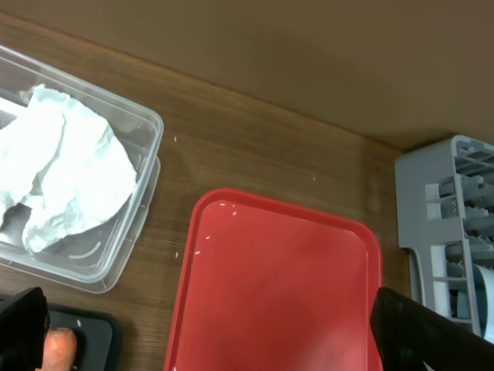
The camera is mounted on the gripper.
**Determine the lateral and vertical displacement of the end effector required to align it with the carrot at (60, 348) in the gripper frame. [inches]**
Shift 5.9 in to the left and 8.5 in down.

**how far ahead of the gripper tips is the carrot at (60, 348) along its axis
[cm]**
Looks like 15.2 cm.

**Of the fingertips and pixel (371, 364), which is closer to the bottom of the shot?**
Pixel (371, 364) is closer to the bottom edge than the fingertips.

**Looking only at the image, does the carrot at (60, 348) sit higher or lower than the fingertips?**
The carrot at (60, 348) is lower in the image.

